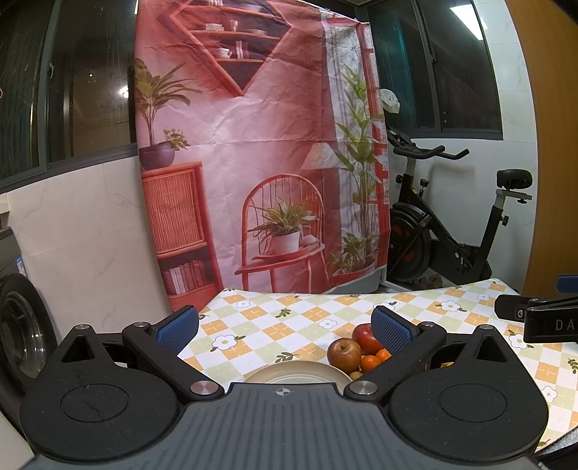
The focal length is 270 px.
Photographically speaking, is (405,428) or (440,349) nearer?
(405,428)

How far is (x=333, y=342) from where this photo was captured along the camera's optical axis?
0.48 m

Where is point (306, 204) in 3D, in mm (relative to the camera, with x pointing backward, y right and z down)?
(-1241, 106, -184)

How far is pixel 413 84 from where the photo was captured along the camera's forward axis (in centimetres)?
167.8

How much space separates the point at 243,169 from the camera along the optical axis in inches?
40.63

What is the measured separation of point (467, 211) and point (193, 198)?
1.61 metres

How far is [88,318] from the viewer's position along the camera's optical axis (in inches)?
41.04

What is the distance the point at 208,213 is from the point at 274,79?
638 mm

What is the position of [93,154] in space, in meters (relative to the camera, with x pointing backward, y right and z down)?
(-1.004, -0.907, -0.431)

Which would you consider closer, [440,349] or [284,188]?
[440,349]

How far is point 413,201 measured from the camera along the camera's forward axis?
152.8 centimetres

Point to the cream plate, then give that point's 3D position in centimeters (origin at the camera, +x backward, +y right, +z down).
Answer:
[296,372], at (-47.0, 2.4, 24.1)

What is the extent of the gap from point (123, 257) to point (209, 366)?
868 mm

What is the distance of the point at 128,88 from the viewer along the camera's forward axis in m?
1.05

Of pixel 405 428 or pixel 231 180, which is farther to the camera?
pixel 231 180

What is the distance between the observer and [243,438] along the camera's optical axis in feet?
0.15

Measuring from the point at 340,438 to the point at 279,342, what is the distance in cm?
57.0

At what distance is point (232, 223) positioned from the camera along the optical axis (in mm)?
1055
